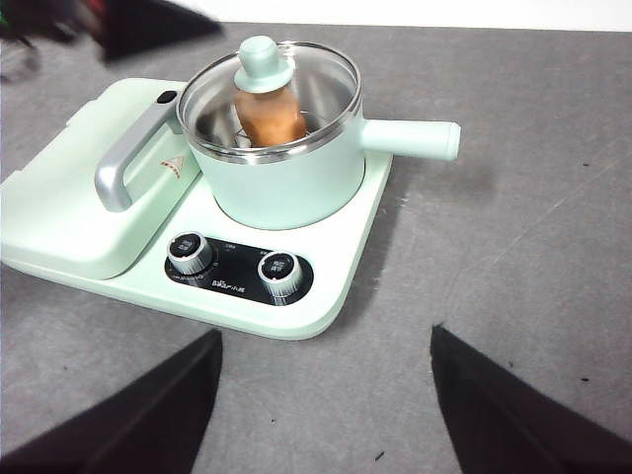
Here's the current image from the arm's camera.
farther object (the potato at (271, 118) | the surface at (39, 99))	surface at (39, 99)
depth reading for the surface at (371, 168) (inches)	17.2
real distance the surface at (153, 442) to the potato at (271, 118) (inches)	12.7
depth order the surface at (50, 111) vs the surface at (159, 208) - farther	surface at (50, 111)
